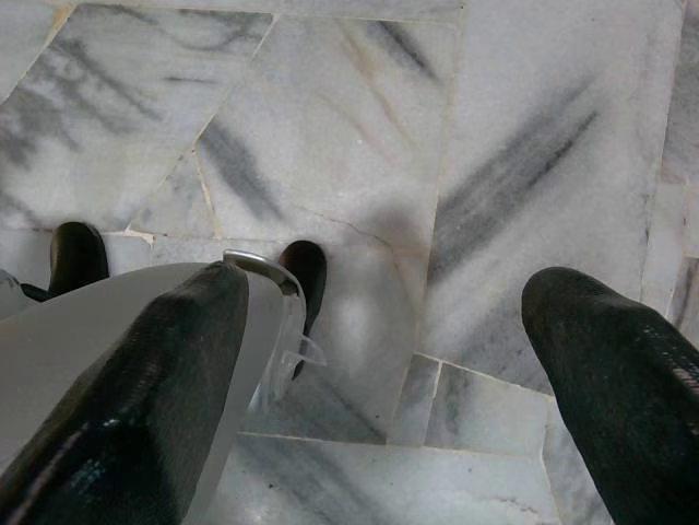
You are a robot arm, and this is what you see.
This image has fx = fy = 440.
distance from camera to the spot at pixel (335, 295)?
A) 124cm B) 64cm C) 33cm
B
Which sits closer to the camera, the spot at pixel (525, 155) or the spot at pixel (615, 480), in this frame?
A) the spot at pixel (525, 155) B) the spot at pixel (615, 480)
B
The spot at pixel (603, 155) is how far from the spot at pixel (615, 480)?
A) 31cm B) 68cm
B
